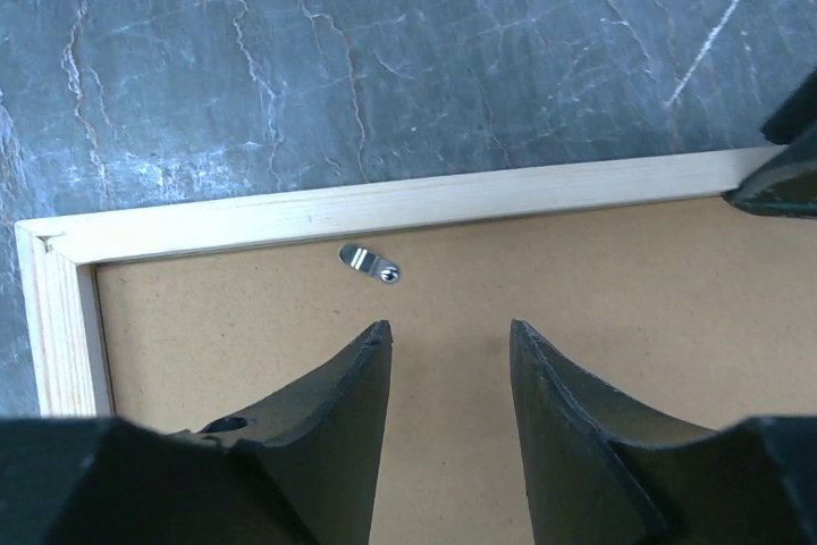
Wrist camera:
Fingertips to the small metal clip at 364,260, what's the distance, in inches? roughly 1.8 in
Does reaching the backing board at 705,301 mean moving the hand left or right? It's right for the backing board at 705,301.
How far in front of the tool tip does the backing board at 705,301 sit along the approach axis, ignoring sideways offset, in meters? Close to 0.036 m.
